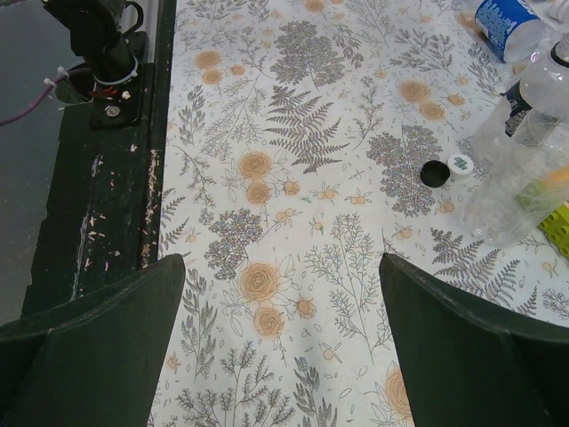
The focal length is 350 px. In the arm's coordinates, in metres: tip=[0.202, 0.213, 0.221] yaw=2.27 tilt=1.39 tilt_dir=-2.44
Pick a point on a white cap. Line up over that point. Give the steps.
White cap: at (460, 165)
Spot straight below the gripper: (294, 345)
Gap right in the picture ≈ 0.192 m
Gap up in the picture ≈ 0.189 m
Picture right, in the arm's axes = (cos(yaw), sin(yaw)) = (cos(2.27), sin(2.27)) = (-0.644, 0.765)
Picture up, in the arm's axes = (-sin(yaw), cos(yaw)) = (-0.765, -0.644)
Move = gap right · picture right + gap up · picture up = 0.192 · (-0.644, 0.765) + 0.189 · (-0.765, -0.644) = (-0.268, 0.025) m
New position = tip + move = (0.202, 0.213) + (-0.268, 0.025) = (-0.066, 0.238) m
Distance to move = √((-0.268)² + 0.025²) = 0.269 m
Lined up to begin with (within 0.02 m)? 0.269 ≥ 0.02, so no
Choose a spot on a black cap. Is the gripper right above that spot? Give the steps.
Black cap: at (436, 173)
Spot straight below the gripper: (294, 345)
Gap right in the picture ≈ 0.164 m
Gap up in the picture ≈ 0.184 m
Picture right, in the arm's axes = (cos(yaw), sin(yaw)) = (cos(2.27), sin(2.27)) = (-0.644, 0.765)
Picture up, in the arm's axes = (-sin(yaw), cos(yaw)) = (-0.765, -0.644)
Move = gap right · picture right + gap up · picture up = 0.164 · (-0.644, 0.765) + 0.184 · (-0.765, -0.644) = (-0.246, 0.007) m
New position = tip + move = (0.202, 0.213) + (-0.246, 0.007) = (-0.044, 0.220) m
Distance to move = √((-0.246)² + 0.007²) = 0.246 m
Lined up (within 0.02 m)? 0.246 ≥ 0.02, so no
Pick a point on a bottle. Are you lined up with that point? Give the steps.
Bottle: at (544, 77)
Spot straight below the gripper: (294, 345)
Gap right in the picture ≈ 0.219 m
Gap up in the picture ≈ 0.192 m
Picture right, in the arm's axes = (cos(yaw), sin(yaw)) = (cos(2.27), sin(2.27)) = (-0.644, 0.765)
Picture up, in the arm's axes = (-sin(yaw), cos(yaw)) = (-0.765, -0.644)
Move = gap right · picture right + gap up · picture up = 0.219 · (-0.644, 0.765) + 0.192 · (-0.765, -0.644) = (-0.288, 0.044) m
New position = tip + move = (0.202, 0.213) + (-0.288, 0.044) = (-0.086, 0.257) m
Distance to move = √((-0.288)² + 0.044²) = 0.291 m
Lined up (within 0.02 m)? 0.291 ≥ 0.02, so no
